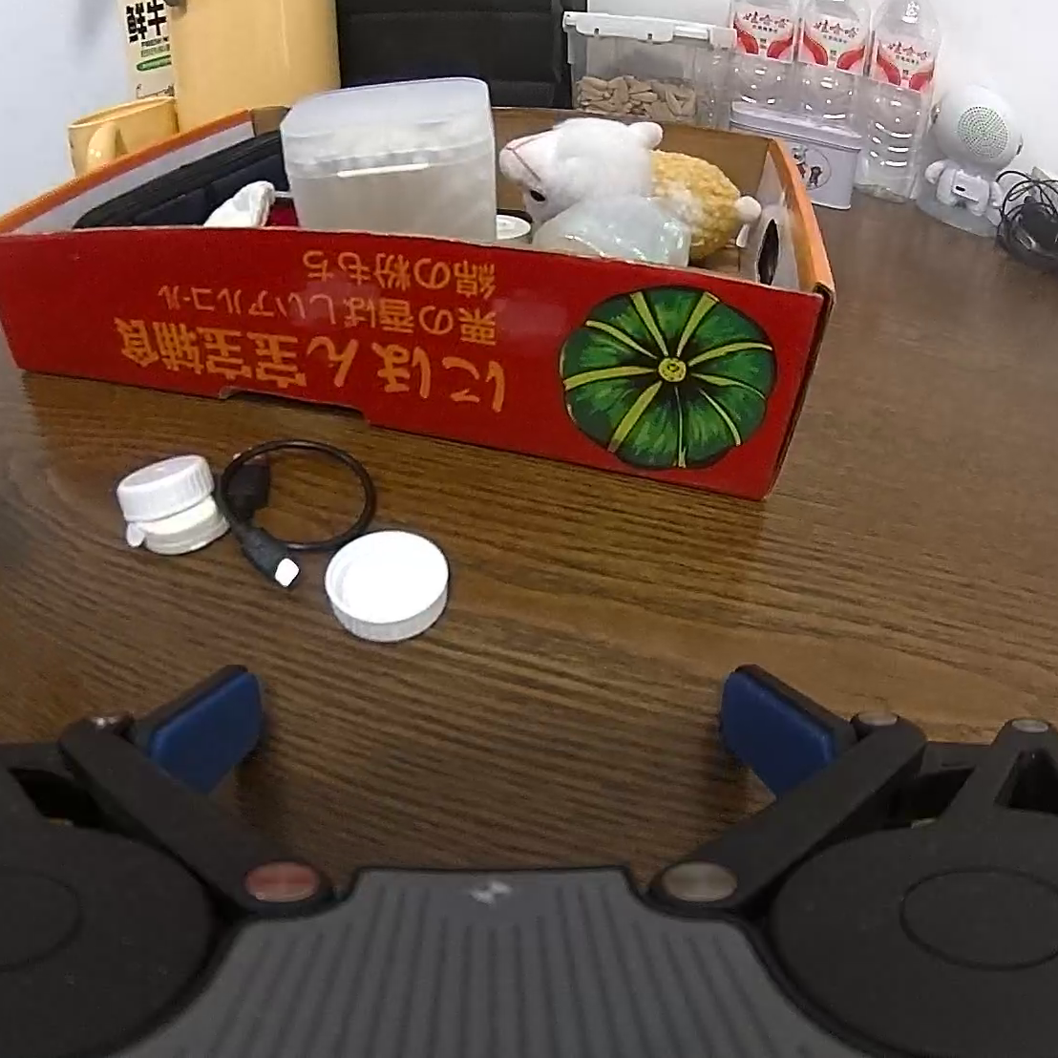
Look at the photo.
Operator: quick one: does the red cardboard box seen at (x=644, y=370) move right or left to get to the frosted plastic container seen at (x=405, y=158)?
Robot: left
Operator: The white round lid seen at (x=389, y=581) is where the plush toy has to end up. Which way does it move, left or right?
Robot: left
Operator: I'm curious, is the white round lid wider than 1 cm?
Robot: yes
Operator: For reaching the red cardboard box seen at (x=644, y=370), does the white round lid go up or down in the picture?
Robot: up
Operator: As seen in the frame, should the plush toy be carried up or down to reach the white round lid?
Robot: down
